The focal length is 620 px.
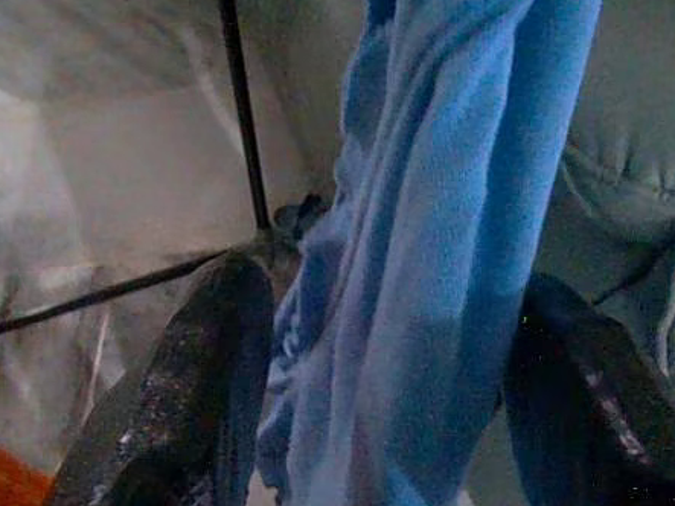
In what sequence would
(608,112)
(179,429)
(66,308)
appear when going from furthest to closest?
(66,308) → (608,112) → (179,429)

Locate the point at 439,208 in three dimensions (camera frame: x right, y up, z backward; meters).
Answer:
(0.012, 0.005, -0.074)

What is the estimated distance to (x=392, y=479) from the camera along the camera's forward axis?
0.260 ft

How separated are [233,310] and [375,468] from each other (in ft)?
0.093

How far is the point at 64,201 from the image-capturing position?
1000mm

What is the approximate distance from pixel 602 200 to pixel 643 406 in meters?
0.345

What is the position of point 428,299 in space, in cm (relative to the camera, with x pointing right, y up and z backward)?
(1.1, -0.6, -7.5)

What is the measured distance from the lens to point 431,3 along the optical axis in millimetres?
77

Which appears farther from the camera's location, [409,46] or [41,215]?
[41,215]

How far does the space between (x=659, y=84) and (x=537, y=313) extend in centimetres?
36.1

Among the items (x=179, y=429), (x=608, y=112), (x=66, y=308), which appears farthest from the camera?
(x=66, y=308)

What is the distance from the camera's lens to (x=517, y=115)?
0.247ft

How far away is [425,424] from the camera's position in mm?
78

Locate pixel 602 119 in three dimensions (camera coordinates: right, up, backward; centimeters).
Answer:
(16.0, 8.0, -37.7)

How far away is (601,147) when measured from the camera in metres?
0.374

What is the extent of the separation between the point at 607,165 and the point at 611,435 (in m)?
0.343

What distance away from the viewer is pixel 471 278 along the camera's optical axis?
0.252 ft

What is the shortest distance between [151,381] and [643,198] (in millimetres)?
360

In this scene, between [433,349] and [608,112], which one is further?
[608,112]

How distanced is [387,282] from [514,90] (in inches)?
1.11

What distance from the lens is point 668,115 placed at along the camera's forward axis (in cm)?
36.9

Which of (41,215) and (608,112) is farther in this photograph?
(41,215)

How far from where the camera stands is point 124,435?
0.061 m
